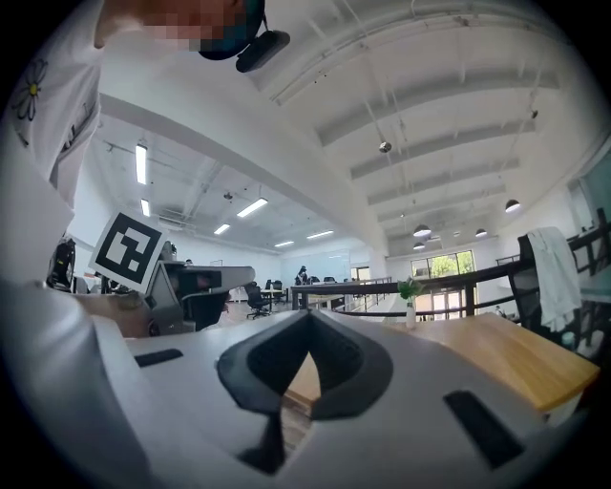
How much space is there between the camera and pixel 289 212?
17.038ft

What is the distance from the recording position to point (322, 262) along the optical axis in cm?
585.7

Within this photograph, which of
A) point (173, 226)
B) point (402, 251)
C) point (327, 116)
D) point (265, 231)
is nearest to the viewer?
point (327, 116)

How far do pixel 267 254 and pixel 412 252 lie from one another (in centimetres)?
658.9

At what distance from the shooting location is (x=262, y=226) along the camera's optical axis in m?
6.281

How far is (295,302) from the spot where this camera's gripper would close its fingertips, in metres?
1.479

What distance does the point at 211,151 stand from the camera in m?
1.105

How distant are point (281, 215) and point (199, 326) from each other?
17.836 ft

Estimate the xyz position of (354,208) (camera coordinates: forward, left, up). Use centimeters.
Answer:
(342.6, -116.1, 81.2)

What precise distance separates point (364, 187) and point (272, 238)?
4512mm

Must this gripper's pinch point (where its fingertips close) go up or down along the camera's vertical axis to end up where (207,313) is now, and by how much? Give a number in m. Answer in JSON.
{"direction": "down", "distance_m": 0.039}

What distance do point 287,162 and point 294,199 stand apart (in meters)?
0.490

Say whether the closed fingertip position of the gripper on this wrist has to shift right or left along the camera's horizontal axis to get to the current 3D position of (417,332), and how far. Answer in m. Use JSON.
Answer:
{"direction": "right", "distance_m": 0.568}

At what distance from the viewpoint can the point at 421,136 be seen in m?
2.129

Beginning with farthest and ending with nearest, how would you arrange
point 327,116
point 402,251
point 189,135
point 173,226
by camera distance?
point 402,251
point 173,226
point 327,116
point 189,135

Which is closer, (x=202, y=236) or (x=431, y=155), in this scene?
(x=431, y=155)

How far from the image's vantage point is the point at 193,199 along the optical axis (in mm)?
3728

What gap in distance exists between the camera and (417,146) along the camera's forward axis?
243.2 centimetres

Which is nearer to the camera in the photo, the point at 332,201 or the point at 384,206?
the point at 332,201

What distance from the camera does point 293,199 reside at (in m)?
1.949

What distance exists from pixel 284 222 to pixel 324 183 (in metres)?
3.790

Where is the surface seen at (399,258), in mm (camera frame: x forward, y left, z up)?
(5452, -3856, -710)

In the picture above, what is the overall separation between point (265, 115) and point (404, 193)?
4.327 meters

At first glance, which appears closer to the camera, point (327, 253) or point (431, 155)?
point (431, 155)

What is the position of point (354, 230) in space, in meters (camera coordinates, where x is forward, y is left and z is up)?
(3.214, -1.077, 0.249)

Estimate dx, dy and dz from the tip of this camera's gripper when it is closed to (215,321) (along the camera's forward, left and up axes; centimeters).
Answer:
(5.5, 11.8, -5.5)

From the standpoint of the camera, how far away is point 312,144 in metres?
2.339
